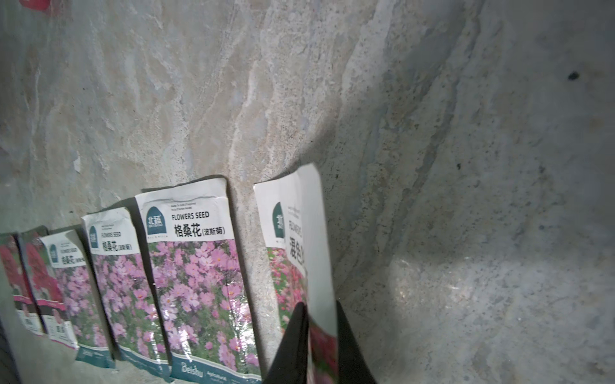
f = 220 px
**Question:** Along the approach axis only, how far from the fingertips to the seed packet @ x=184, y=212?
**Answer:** roughly 0.093 m

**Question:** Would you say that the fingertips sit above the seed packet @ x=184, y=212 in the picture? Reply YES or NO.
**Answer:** NO

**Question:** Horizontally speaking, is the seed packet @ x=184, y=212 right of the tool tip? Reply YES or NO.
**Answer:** NO

